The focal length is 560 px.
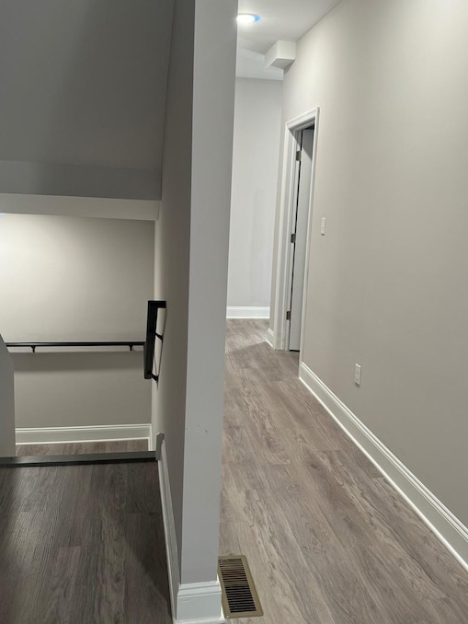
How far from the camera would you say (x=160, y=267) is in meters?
3.32

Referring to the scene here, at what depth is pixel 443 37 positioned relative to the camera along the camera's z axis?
2.33m

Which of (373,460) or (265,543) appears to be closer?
(265,543)

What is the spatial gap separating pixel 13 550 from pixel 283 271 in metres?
3.45

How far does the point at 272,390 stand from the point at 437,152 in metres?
2.13

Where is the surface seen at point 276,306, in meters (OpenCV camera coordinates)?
(0.39, -0.06, 5.11)

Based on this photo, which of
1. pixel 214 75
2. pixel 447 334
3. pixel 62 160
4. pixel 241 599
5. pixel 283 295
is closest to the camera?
pixel 214 75

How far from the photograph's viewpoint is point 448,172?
91.1 inches

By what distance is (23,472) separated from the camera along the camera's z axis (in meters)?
2.66

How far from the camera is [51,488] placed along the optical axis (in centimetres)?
254

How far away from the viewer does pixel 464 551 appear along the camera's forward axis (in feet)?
7.17

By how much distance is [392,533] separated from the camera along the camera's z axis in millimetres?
2370

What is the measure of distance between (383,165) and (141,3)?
1.43m

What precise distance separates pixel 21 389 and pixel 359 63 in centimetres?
414

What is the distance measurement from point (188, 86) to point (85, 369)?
13.9 feet

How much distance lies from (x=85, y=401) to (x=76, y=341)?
0.69 meters

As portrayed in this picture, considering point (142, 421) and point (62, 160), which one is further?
point (142, 421)

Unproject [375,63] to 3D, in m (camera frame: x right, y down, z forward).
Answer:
(0.77, -1.34, 3.00)

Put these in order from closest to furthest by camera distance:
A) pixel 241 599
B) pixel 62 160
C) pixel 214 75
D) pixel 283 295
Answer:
pixel 214 75, pixel 241 599, pixel 62 160, pixel 283 295

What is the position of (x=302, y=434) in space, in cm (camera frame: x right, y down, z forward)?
(41, 72, 330)

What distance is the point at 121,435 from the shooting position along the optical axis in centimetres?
572

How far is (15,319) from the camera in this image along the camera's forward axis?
5091 millimetres

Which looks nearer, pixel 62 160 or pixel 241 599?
pixel 241 599
